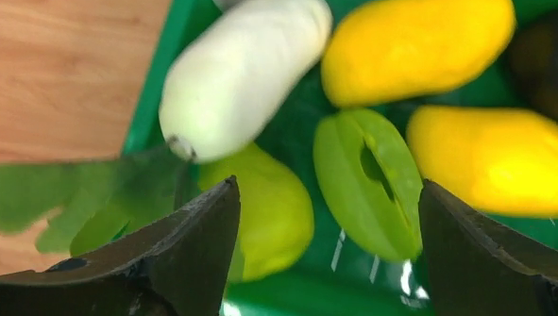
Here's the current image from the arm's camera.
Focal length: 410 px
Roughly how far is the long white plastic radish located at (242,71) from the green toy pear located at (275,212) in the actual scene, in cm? 7.3
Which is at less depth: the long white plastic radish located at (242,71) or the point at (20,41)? long white plastic radish located at (242,71)
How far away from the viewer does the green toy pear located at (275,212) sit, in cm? 21.3
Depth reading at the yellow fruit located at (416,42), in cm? 21.5
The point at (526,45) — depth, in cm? 22.0
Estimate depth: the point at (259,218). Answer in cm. 21.0
